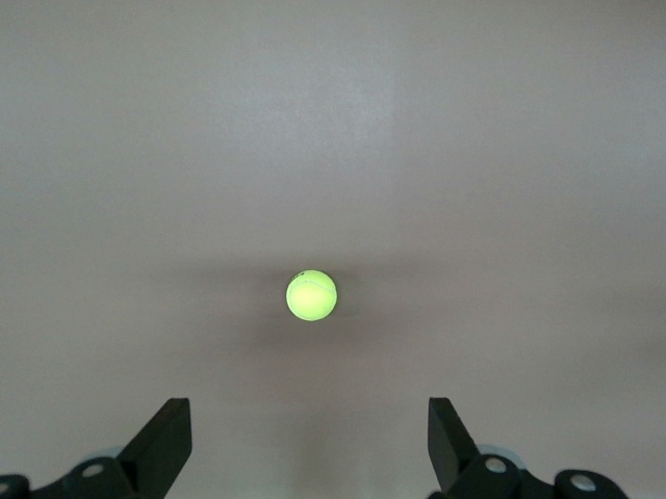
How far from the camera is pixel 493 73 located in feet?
1.669

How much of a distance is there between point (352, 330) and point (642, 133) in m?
0.472

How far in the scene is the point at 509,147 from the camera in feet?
1.736

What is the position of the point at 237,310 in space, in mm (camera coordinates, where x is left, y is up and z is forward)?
(137, -78, 560)

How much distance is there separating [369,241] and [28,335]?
19.28 inches

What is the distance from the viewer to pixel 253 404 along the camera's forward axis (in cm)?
59.2

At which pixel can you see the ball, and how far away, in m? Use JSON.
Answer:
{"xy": [310, 296], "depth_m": 0.504}

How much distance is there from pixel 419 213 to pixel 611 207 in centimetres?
26.8

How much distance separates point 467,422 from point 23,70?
76.1 cm

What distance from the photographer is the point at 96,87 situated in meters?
0.492

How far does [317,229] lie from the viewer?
54.1cm

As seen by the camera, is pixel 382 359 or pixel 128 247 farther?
pixel 382 359

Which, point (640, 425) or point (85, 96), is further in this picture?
point (640, 425)

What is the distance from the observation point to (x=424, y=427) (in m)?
0.609

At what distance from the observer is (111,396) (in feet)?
1.898

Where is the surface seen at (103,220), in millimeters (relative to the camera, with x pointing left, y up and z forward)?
(306, 44, 526)

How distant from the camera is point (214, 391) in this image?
1.918 ft

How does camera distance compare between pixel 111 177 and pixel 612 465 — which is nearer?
pixel 111 177
